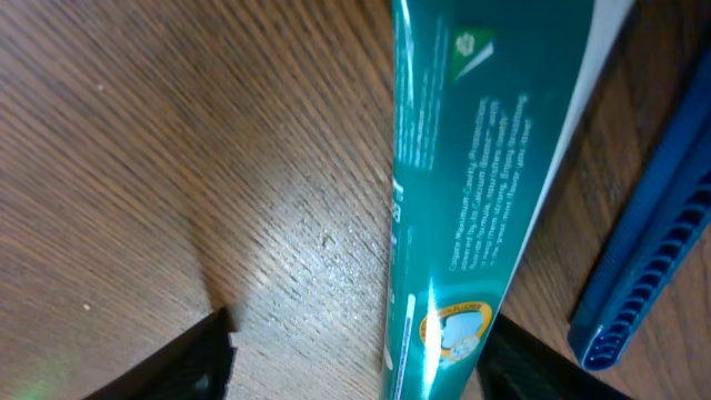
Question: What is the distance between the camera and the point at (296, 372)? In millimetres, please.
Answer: 115 mm

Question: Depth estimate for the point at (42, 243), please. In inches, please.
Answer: 3.1 in

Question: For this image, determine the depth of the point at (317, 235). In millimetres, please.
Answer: 80 mm

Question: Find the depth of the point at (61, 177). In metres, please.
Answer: 0.069 m

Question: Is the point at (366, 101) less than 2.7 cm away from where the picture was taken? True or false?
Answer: False

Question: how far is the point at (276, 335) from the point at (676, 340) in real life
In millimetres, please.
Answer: 124 mm

